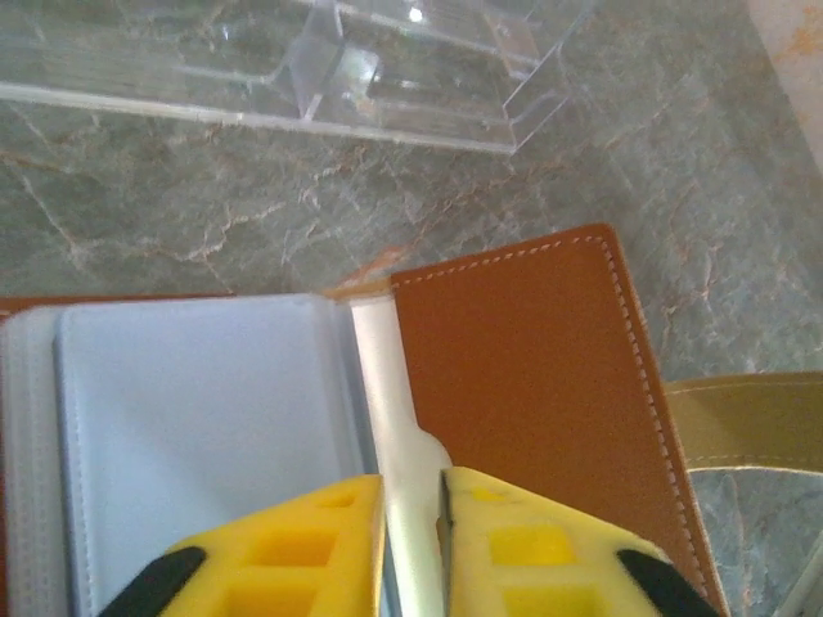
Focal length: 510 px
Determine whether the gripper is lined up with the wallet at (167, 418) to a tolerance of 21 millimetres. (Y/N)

N

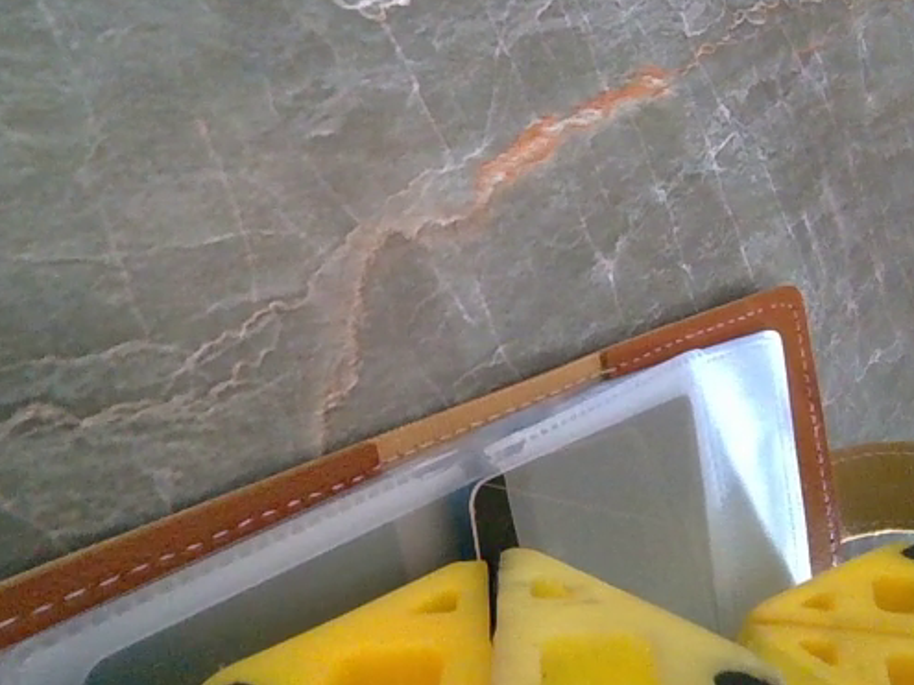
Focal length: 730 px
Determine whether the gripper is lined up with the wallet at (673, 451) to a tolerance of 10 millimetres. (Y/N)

N

